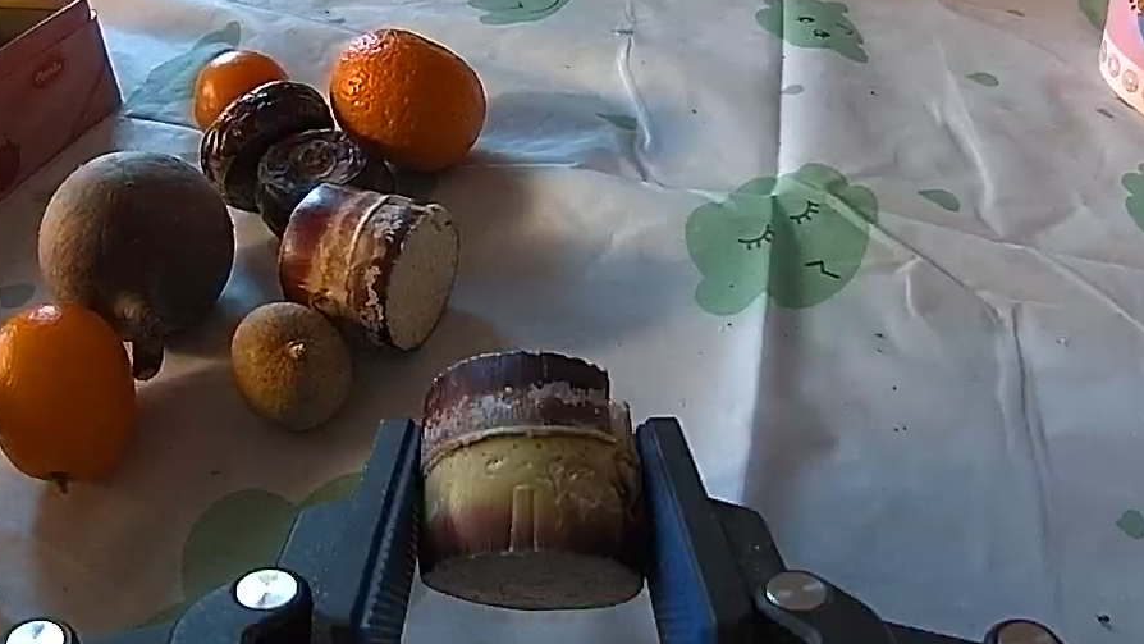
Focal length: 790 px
Turn this picture through a full turn: is the small brown fruit at pixel column 289, row 361 then on the right or left of it?
A) right
B) left
-> B
To spot the small brown fruit at pixel column 289, row 361 near the beginning of an edge-to-edge sweep of the photo, should the sweep begin at the right or left edge?
A) right
B) left
-> B
